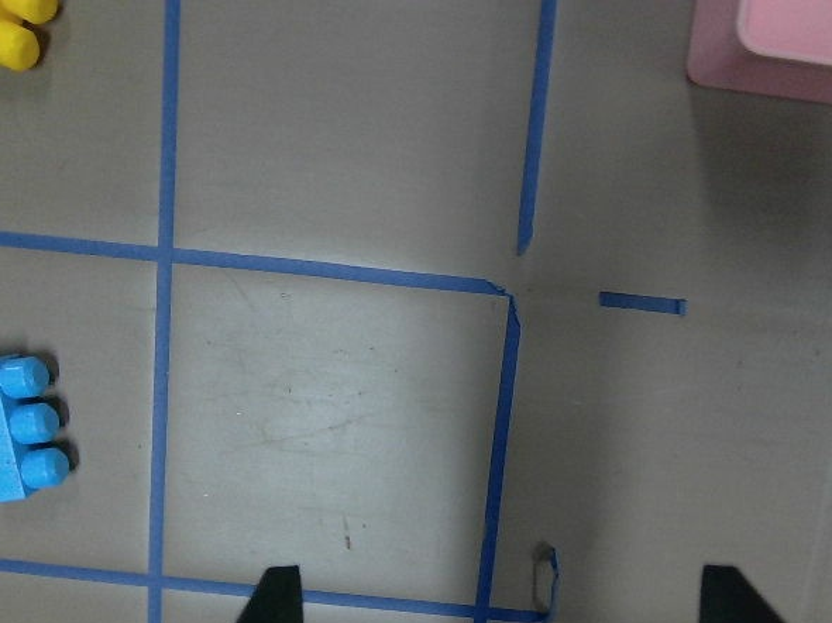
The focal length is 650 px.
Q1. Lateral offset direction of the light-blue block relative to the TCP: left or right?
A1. Left

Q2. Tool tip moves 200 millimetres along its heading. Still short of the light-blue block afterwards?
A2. Yes

